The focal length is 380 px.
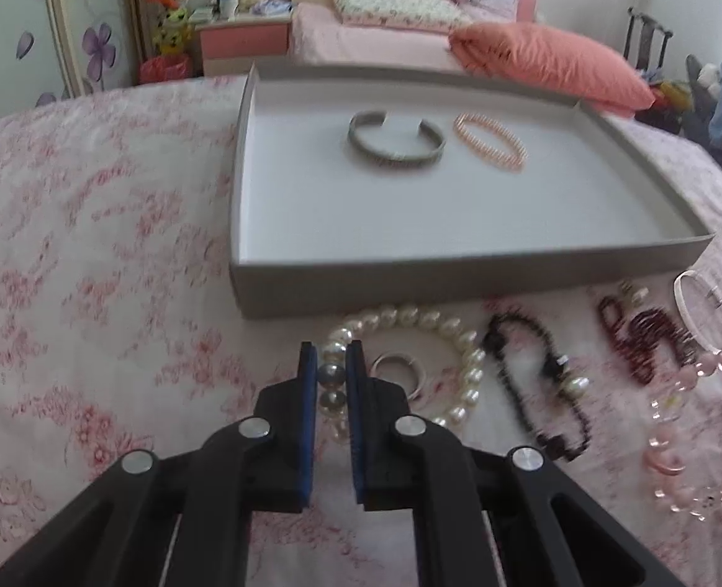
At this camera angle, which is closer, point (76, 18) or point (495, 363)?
point (495, 363)

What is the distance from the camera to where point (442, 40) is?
1.371 meters

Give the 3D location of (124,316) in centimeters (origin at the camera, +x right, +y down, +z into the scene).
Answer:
(-10.5, 1.2, 14.7)

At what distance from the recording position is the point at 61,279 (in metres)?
0.152

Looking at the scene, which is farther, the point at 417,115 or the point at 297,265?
the point at 417,115

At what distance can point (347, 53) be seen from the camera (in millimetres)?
1159

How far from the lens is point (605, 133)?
0.289 meters

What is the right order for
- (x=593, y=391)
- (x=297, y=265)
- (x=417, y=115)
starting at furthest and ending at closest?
(x=417, y=115)
(x=593, y=391)
(x=297, y=265)

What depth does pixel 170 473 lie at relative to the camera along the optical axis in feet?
0.224

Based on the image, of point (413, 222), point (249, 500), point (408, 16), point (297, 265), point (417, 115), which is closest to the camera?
point (249, 500)

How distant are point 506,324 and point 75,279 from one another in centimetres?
21.3

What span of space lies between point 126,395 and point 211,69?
192.6 centimetres

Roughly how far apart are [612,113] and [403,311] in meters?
1.417

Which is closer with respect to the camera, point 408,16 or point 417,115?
point 417,115

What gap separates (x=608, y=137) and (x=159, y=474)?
400 millimetres

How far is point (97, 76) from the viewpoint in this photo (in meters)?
1.147

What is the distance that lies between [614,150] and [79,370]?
423 millimetres

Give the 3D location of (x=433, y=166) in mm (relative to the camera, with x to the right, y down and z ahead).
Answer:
(48, -82, 237)

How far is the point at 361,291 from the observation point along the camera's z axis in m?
0.151

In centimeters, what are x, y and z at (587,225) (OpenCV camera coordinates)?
(15.6, -4.3, 22.5)

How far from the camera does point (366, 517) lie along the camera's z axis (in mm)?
115

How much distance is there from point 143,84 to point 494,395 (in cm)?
198.1

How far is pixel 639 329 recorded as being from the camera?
0.173 meters
